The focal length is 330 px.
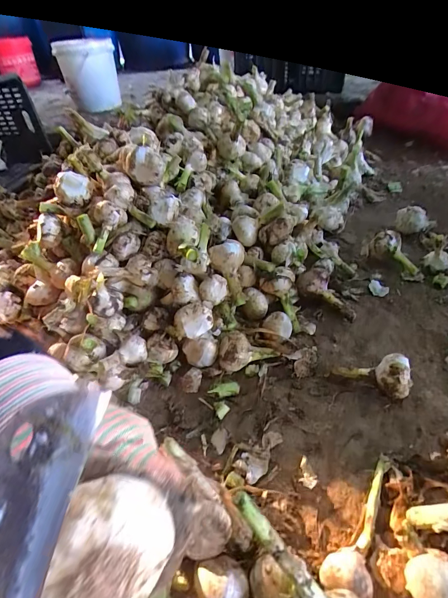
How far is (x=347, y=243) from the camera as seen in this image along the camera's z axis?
754mm

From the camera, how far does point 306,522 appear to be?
0.365m

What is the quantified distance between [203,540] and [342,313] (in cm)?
41.8

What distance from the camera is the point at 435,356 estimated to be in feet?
1.681

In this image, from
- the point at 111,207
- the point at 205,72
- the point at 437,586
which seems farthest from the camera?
the point at 205,72

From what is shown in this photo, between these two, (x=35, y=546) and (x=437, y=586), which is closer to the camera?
(x=35, y=546)

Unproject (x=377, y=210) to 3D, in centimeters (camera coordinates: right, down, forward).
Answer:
(39.5, -22.7, 85.6)

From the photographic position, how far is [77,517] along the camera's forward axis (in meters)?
0.131

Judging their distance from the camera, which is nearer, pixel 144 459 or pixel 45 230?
pixel 144 459

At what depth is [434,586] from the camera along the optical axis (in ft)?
0.902

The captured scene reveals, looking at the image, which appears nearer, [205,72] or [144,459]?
[144,459]

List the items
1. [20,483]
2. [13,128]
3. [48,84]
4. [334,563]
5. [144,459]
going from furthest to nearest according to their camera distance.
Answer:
[48,84], [13,128], [334,563], [144,459], [20,483]

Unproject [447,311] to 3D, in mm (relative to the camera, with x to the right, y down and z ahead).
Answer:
(393, 22, 586)

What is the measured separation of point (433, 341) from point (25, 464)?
1.912 ft

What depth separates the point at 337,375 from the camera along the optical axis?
1.610 feet

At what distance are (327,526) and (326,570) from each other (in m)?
0.057

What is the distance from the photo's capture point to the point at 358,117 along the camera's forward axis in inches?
46.98

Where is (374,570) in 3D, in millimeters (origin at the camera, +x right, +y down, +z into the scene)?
(148, 266, 327)

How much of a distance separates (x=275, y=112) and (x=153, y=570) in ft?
3.051

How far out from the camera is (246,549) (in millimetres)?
329

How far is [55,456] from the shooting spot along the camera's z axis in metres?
0.115

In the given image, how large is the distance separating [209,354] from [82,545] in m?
0.389

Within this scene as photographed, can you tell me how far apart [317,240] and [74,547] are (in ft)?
2.279
